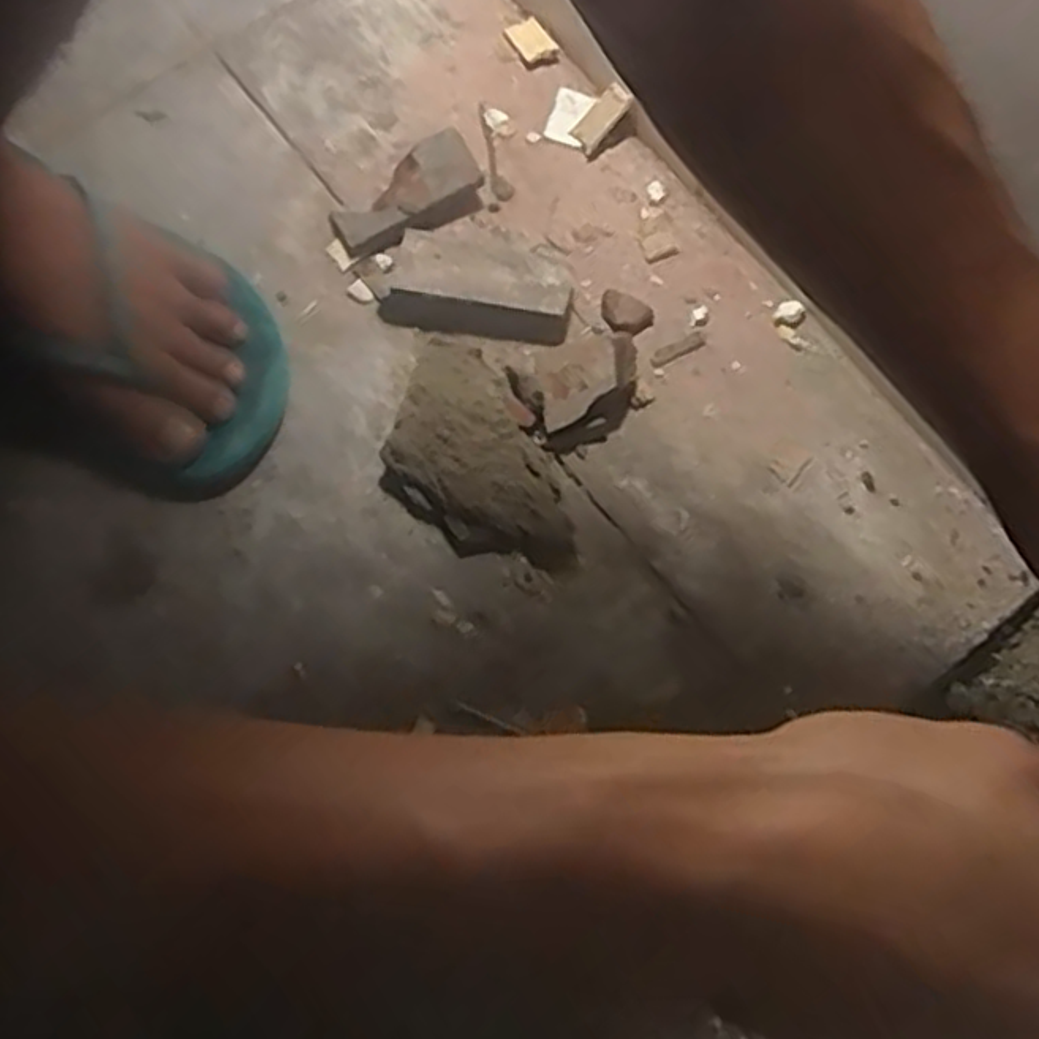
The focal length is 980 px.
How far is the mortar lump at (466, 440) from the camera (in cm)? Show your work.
Edges: (426, 340), (548, 570)
Real span ≈ 12.2 cm
Apparent span = √((548 − 426)² + (570 − 340)²) = 260 px
Distance from the camera = focal length × real span ÷ apparent span = 980 × 12.2 ÷ 260 = 46.0 cm
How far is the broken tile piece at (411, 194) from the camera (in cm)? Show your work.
Edges: (335, 239), (473, 154)
Real span ≈ 8.4 cm
Apparent span = √((473 − 335)² + (239 − 154)²) = 162 px
Distance from the camera = focal length × real span ÷ apparent span = 980 × 8.4 ÷ 162 = 50.8 cm
